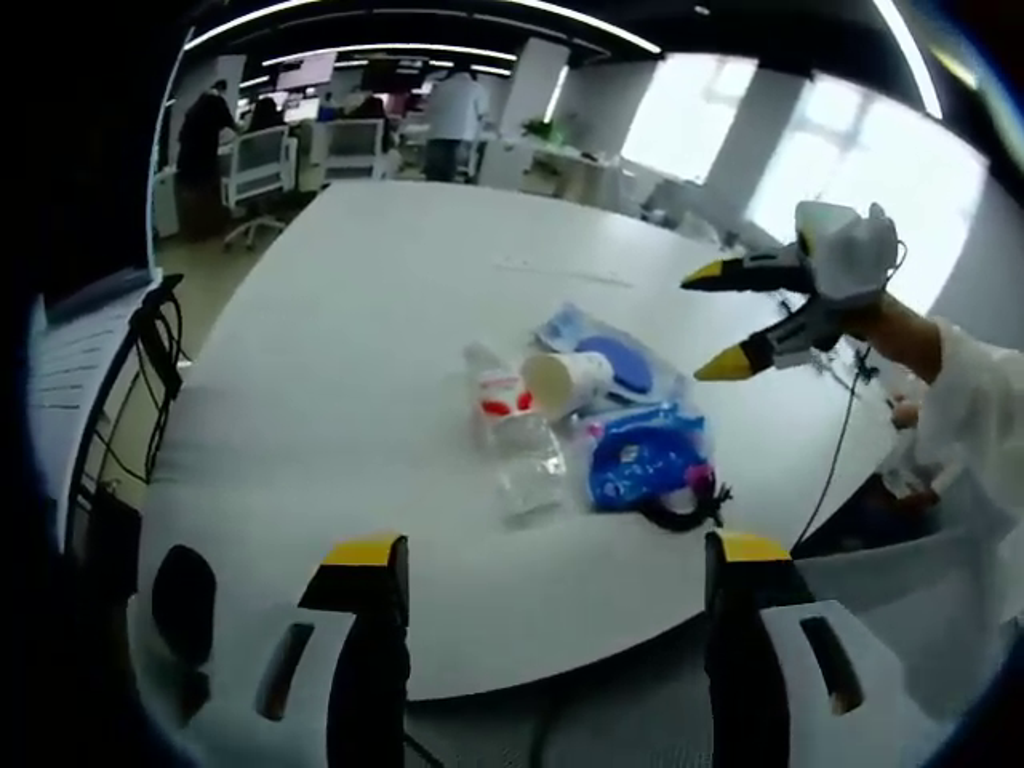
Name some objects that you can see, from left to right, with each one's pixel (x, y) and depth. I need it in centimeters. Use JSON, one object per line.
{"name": "white office chair", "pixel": [341, 149], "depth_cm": 153.2}
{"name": "white office chair", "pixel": [469, 160], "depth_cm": 234.5}
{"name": "clear plastic bottle", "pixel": [532, 464], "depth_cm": 27.0}
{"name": "paper cup", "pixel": [560, 384], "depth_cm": 31.0}
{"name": "blue oval object", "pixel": [631, 372], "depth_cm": 43.4}
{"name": "blue plastic package", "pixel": [639, 455], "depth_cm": 31.9}

